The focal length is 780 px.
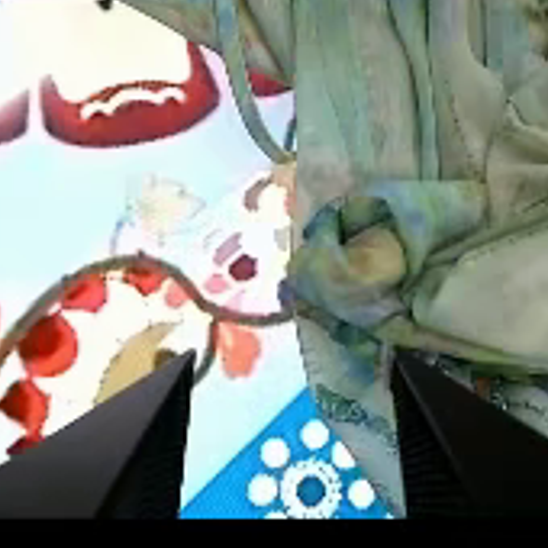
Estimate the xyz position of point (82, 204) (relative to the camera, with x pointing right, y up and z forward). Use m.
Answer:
(-0.091, 0.033, 0.368)

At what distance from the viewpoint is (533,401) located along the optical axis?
1.226ft

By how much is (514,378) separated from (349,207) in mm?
117

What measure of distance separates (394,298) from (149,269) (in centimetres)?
11.8

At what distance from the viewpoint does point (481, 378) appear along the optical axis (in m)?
0.378

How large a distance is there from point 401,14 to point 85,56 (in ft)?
0.521

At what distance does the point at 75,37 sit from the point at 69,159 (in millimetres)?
60

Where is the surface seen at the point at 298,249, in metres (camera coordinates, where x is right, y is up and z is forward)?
(0.011, 0.011, 0.346)

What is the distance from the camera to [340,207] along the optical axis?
0.361m

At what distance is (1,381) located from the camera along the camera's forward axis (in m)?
0.352

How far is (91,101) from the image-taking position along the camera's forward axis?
0.372 metres

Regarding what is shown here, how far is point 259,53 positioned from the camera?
373 mm

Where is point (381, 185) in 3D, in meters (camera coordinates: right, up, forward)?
(0.049, 0.041, 0.353)

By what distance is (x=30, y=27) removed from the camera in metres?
0.366

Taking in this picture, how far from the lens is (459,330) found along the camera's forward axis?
1.107ft

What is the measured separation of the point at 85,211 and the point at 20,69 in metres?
0.073

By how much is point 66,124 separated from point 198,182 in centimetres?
6.9

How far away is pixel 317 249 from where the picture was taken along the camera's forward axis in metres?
0.341
